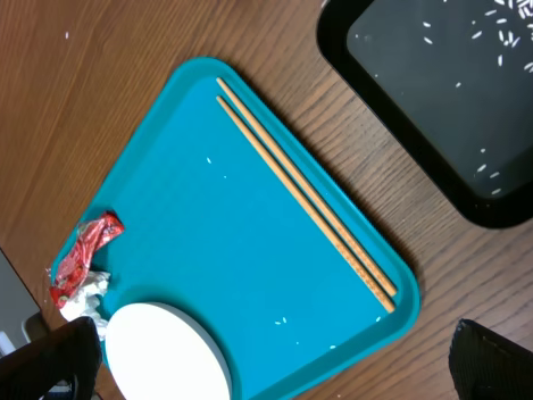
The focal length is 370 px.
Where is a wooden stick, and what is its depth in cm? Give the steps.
Location: (274, 148)
Endpoints: (217, 79), (395, 294)
Size in pixels = sqrt((395 - 217)**2 + (294 - 79)**2) = 279 px
Physical size ~ 24.2 cm
Distance from the camera = focal length * physical size / size in pixels = 370 * 24.2 / 279 = 32.1 cm
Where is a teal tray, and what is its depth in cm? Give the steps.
Location: (222, 253)
Endpoints: (127, 146), (334, 374)
Size in pixels = sqrt((334 - 127)**2 + (374 - 146)**2) = 308 px
Physical size ~ 30.8 cm
Distance from the camera = focal length * physical size / size in pixels = 370 * 30.8 / 308 = 37.0 cm
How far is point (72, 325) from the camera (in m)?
0.085
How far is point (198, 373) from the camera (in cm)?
43.4
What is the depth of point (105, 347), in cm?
50.6
